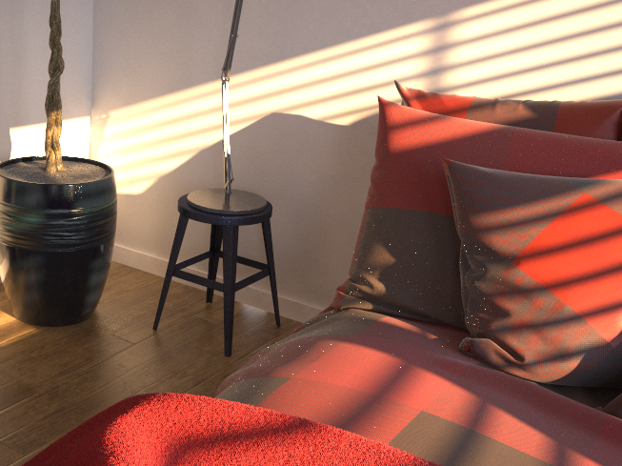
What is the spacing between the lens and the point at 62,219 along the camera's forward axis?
9.15 feet

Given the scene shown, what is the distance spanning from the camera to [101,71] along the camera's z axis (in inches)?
137

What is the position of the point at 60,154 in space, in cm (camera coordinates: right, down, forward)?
(-88, -27, 292)

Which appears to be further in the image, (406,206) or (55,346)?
(55,346)

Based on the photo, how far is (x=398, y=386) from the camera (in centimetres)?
163

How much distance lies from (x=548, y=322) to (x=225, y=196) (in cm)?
143

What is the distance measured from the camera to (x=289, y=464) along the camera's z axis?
1.27 m

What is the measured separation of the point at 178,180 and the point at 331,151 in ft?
2.35

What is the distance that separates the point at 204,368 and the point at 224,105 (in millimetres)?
911

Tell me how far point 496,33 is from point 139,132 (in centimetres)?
152

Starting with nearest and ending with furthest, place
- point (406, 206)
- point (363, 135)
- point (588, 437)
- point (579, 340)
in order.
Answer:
point (588, 437) → point (579, 340) → point (406, 206) → point (363, 135)

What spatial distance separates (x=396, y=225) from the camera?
2145 millimetres

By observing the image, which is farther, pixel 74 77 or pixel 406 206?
pixel 74 77

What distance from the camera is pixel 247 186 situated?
3234 mm

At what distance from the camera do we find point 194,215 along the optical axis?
2826mm

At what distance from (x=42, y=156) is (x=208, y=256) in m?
0.72

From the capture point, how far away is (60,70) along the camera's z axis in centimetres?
282

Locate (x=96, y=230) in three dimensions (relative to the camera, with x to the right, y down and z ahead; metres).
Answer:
(-0.74, -0.01, 2.89)

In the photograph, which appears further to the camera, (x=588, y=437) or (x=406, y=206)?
(x=406, y=206)

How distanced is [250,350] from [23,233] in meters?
0.87

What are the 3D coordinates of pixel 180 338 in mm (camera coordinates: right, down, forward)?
(-466, 377, 2991)

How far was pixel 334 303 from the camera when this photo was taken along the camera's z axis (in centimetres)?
218

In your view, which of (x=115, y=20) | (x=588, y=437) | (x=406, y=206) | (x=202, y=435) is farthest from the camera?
(x=115, y=20)
